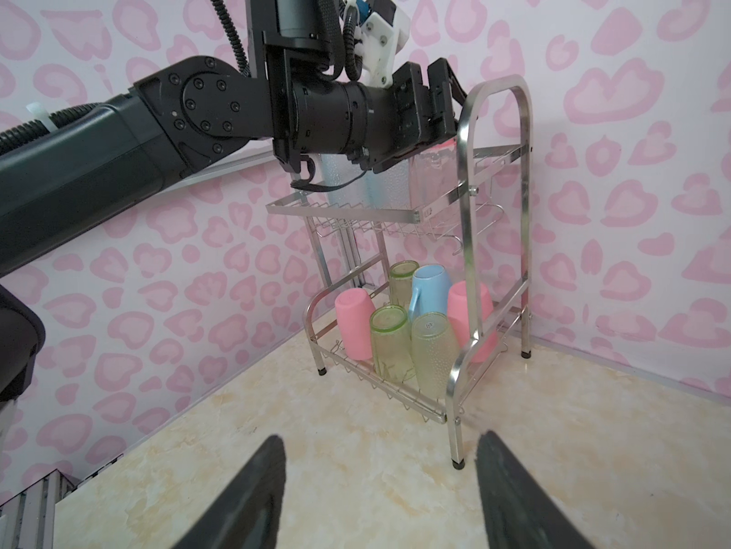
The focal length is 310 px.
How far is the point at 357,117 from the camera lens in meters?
0.266

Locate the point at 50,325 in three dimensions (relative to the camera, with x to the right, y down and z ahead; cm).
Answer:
(-53.7, 8.1, 54.5)

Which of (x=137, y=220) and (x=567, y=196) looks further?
(x=137, y=220)

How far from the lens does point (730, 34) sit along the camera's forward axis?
294 mm

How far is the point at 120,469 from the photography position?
545 millimetres

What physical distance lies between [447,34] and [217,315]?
69.4 centimetres

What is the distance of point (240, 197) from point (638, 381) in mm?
804

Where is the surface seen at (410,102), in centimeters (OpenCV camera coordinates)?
(4.1, -14.6, 27.8)

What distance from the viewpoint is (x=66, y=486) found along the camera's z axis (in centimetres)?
57.2

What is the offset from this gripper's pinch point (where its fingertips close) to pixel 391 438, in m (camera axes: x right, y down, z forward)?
(0.037, 0.182, 0.368)

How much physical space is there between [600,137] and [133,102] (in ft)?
1.666

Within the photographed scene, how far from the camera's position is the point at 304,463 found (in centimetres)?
46.5

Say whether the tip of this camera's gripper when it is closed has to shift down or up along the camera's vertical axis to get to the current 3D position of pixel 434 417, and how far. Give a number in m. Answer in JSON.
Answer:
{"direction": "down", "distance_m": 0.119}

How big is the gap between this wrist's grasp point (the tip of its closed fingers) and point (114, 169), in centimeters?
22.5

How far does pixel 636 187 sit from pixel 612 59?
15.3cm

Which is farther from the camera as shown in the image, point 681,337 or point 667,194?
point 681,337

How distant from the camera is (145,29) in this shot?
0.557m

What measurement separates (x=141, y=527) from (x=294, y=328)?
474mm

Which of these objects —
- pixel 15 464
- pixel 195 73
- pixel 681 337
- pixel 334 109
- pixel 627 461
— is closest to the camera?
pixel 195 73

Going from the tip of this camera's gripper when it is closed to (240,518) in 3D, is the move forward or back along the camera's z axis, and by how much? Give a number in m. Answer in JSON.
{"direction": "back", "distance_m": 0.028}

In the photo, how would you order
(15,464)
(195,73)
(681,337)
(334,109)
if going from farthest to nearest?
(15,464) → (681,337) → (334,109) → (195,73)

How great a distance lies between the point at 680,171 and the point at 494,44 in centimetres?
29.3

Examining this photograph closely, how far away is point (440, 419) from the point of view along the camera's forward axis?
378mm

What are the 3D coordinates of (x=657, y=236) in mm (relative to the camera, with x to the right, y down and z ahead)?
(392, -47, 394)

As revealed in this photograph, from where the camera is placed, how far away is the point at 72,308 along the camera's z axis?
56.1cm

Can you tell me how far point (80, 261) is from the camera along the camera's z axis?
21.93 inches

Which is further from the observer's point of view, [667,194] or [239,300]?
[239,300]
